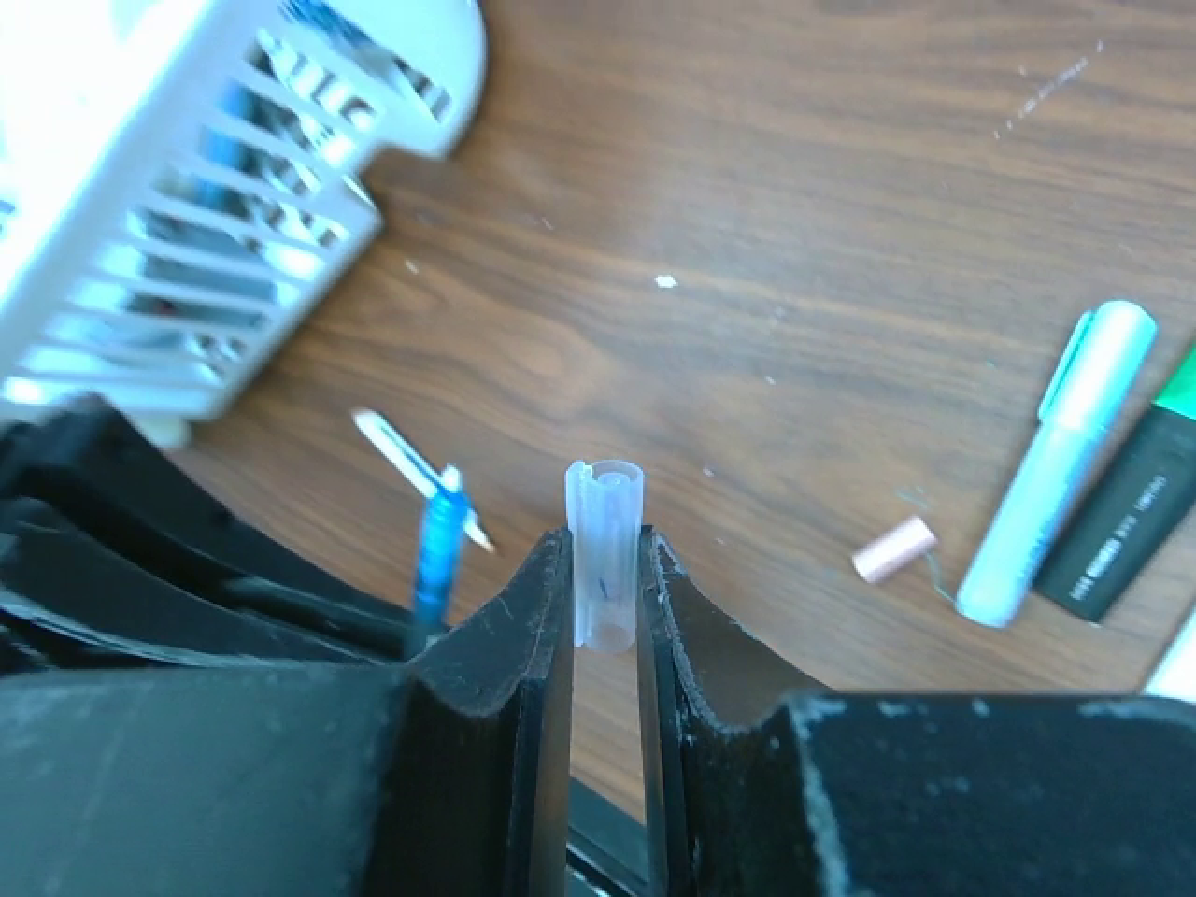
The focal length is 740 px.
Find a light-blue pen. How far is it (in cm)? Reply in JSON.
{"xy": [1107, 350], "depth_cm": 24.1}
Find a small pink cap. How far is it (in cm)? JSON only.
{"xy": [911, 541], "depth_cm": 27.4}
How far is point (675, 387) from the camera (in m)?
0.328
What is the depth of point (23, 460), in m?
0.167
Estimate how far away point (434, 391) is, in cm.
38.7
